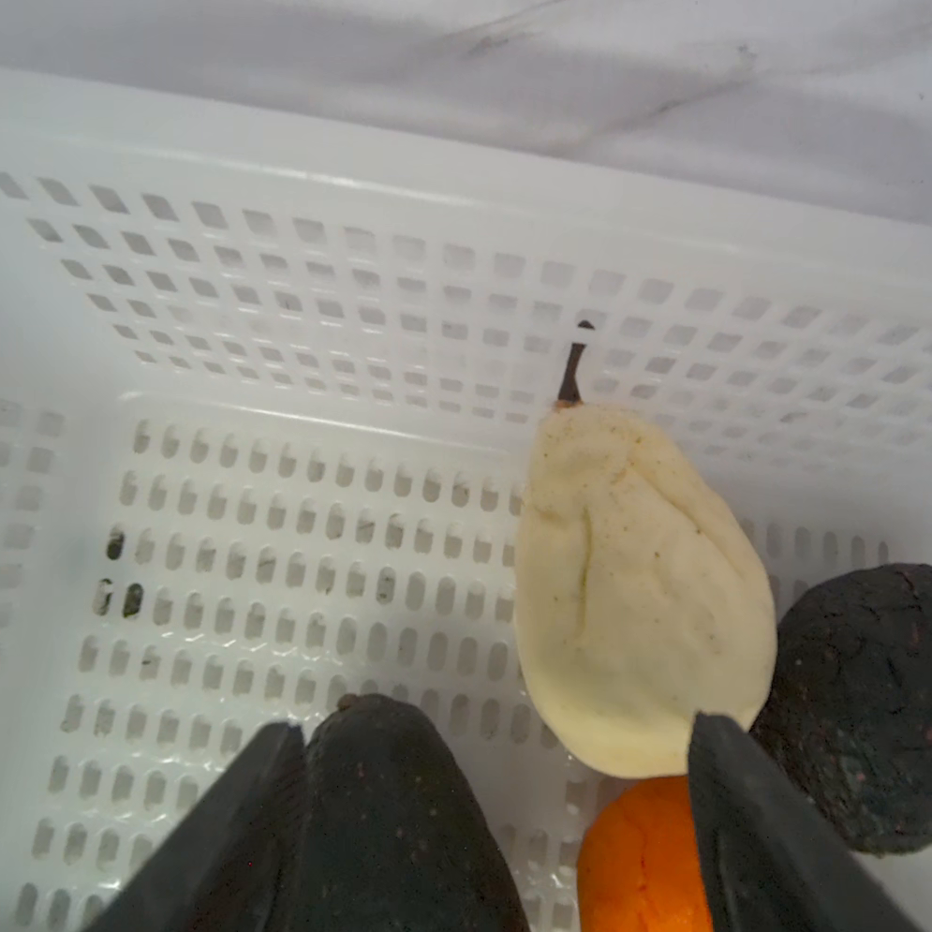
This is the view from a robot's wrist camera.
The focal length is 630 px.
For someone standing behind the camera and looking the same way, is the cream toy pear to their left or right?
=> right
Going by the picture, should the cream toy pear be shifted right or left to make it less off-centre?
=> left
